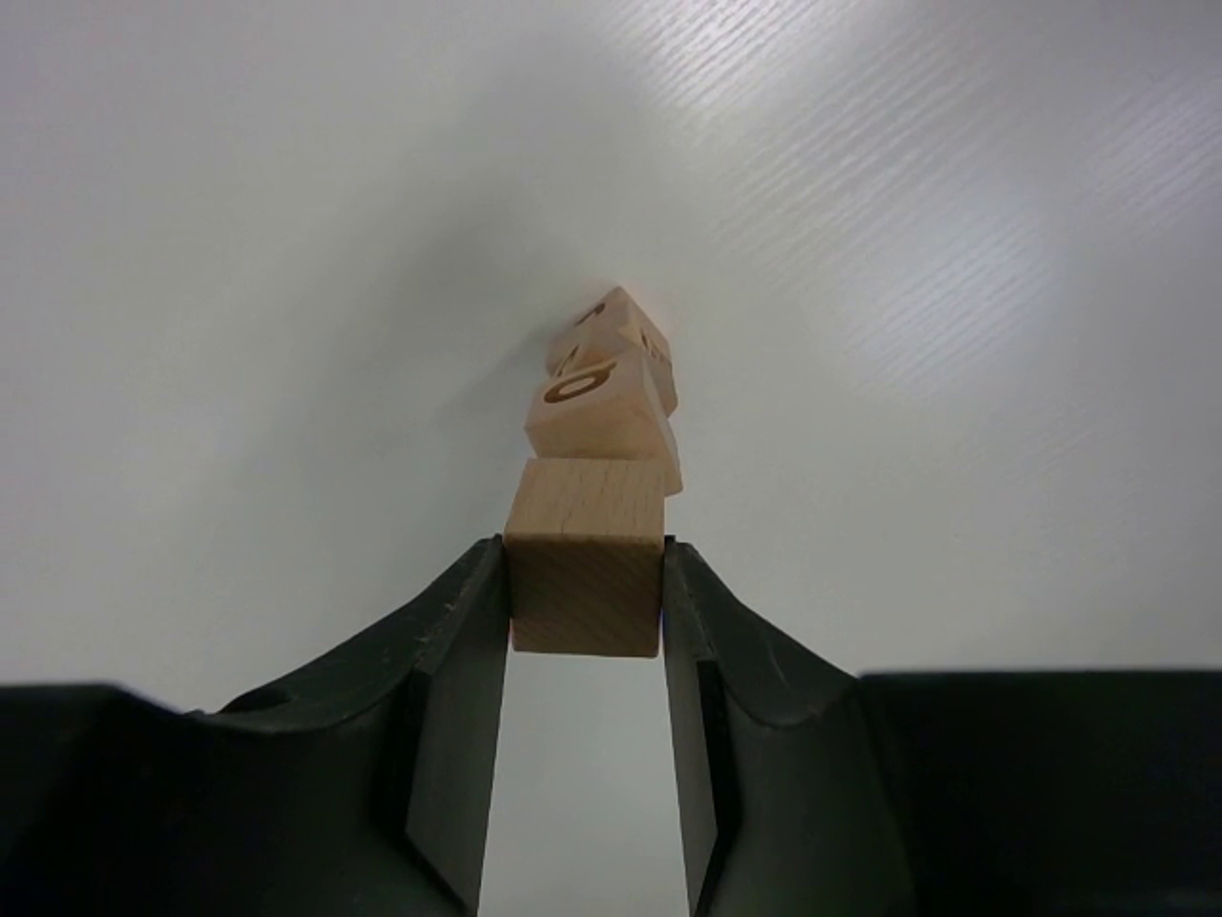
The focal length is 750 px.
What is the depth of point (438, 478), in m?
0.312
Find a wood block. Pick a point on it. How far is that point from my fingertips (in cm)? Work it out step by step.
Where the fingertips would meet: pixel (584, 552), depth ~ 14.9 cm
Wood block: pixel (587, 524), depth ~ 13.9 cm
Ahead = object depth - fingertip depth = 13.9 - 14.9 = -1.0 cm
Right of the fingertips ~ 0.1 cm
Down from the fingertips ~ -0.6 cm
Straight-line distance = sqrt(ahead**2 + right**2 + down**2) = sqrt((-1.0)**2 + 0.1**2 + (-0.6)**2) = 1.2 cm
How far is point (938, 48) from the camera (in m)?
0.242
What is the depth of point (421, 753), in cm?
7.9
